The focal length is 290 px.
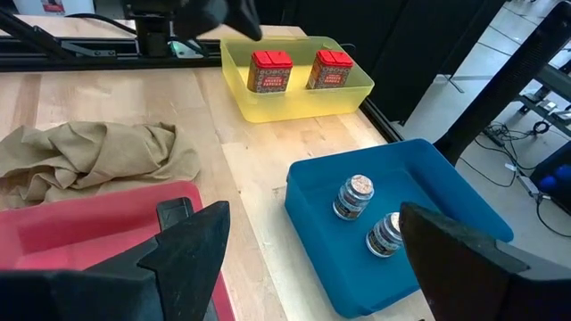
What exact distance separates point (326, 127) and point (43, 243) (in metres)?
0.423

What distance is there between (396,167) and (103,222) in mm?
420

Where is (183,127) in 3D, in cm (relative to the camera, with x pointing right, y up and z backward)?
(-15.9, 5.3, -44.6)

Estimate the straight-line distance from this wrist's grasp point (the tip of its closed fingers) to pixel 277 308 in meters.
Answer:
0.240

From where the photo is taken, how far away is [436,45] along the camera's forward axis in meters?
1.545

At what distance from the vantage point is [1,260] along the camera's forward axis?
261 millimetres

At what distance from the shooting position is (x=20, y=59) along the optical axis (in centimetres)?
44.1

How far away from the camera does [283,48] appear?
1.988ft

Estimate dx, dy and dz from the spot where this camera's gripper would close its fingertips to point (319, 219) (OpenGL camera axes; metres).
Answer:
(0.035, -0.060, -0.282)

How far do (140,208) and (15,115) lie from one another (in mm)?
259

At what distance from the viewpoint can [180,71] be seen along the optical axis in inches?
21.16

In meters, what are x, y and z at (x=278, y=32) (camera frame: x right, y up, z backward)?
(-0.019, 0.334, -0.740)

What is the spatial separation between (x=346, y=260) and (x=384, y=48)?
4.403 feet

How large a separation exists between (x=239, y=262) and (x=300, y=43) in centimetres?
47.4

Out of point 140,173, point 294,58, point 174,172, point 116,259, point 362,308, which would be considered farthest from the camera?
point 294,58

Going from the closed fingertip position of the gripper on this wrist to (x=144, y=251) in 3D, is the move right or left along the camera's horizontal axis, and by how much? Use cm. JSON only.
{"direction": "left", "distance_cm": 4.3}

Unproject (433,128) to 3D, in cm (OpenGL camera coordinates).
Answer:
(106.2, 24.0, -206.9)

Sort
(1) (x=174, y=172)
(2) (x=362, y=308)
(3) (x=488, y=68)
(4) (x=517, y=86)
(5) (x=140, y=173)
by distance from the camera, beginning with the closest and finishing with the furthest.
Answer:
(2) (x=362, y=308), (5) (x=140, y=173), (1) (x=174, y=172), (4) (x=517, y=86), (3) (x=488, y=68)

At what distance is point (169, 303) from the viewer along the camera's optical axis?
63 mm

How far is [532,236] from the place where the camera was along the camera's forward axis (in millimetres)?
1600

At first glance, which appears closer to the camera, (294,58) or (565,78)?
(294,58)

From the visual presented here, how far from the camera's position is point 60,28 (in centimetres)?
53.9

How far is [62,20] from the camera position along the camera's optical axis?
55.9cm

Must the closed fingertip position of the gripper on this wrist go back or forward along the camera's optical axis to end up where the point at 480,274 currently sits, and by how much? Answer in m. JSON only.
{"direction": "back", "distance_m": 0.043}

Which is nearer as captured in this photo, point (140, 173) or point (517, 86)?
point (140, 173)

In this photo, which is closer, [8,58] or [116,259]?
[116,259]

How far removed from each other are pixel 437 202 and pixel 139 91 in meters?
0.520
